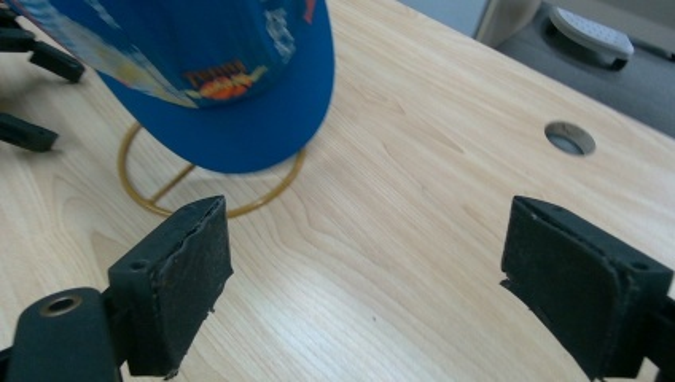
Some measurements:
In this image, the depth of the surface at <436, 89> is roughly 379 mm.
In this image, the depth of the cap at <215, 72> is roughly 186 mm.
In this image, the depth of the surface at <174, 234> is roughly 76 mm.
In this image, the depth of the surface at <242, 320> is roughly 220 mm.
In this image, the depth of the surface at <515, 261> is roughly 92 mm.
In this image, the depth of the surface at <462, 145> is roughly 329 mm.
